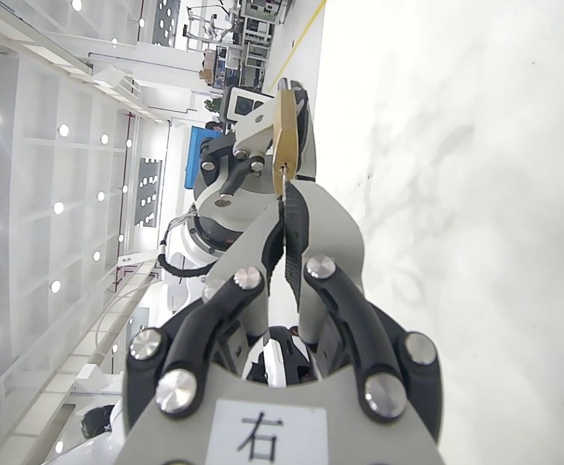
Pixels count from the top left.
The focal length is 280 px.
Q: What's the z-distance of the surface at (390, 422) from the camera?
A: The surface at (390, 422) sits about 2.2 in away.
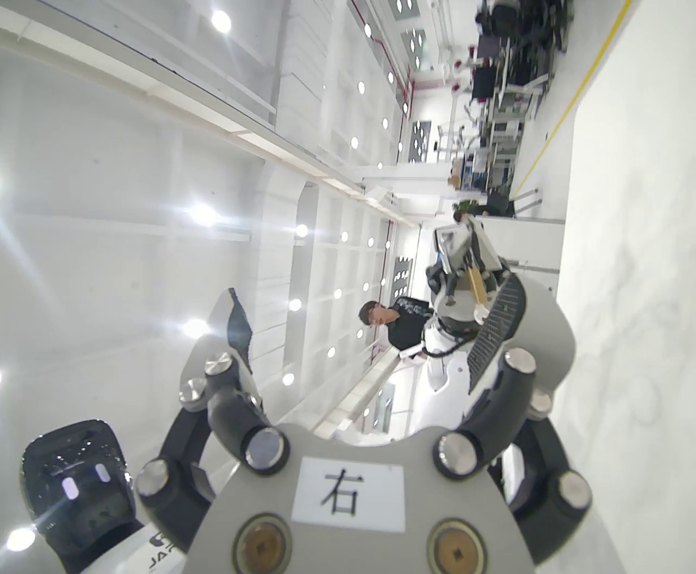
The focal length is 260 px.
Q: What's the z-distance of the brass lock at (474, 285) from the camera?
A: The brass lock at (474, 285) sits about 9.9 in away.
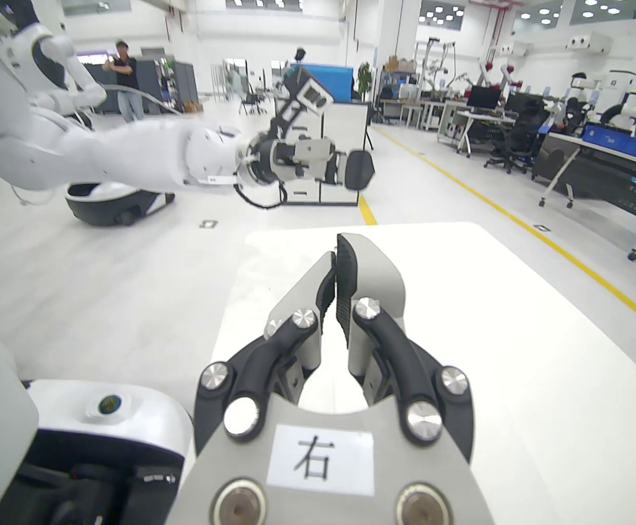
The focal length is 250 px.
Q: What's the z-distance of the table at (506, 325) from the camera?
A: The table at (506, 325) sits about 14.4 in away.
